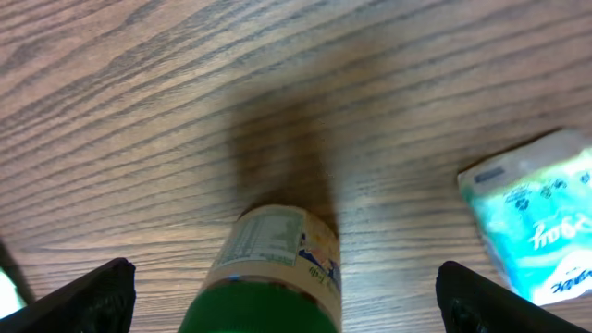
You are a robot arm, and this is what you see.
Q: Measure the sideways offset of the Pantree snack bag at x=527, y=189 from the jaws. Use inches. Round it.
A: I'd say 4 inches to the right.
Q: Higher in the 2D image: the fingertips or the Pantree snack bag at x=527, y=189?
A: In the 2D image, the Pantree snack bag at x=527, y=189 appears higher than the fingertips.
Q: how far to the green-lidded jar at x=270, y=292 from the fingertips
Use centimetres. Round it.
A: That's about 2 centimetres.
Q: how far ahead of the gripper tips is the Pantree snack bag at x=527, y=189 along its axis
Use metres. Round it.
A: I'd say 0.04 metres.
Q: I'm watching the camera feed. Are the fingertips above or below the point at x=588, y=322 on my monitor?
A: In the photo, the fingertips are above the point at x=588, y=322.
